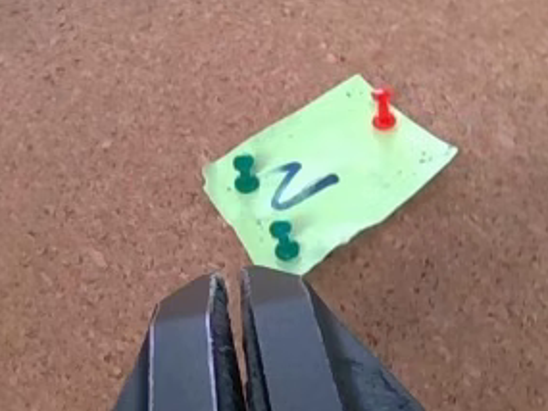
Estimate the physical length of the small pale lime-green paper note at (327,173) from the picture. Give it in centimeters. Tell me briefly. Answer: Around 7.0 cm long.
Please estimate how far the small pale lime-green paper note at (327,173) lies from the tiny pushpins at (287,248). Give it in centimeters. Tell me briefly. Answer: roughly 3.1 cm
